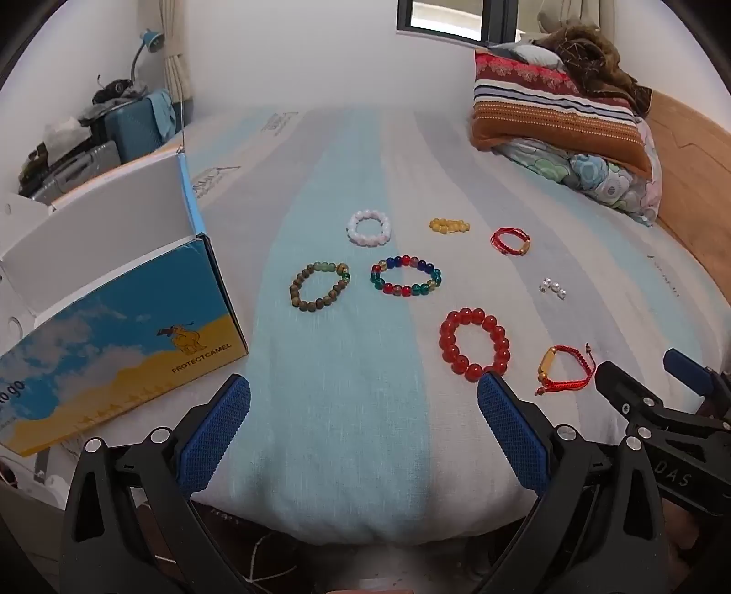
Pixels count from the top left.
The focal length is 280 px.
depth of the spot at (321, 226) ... 347 millimetres.
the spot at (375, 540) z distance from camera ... 138 millimetres.
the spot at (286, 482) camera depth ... 153 millimetres.
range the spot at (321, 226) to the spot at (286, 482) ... 289 millimetres.
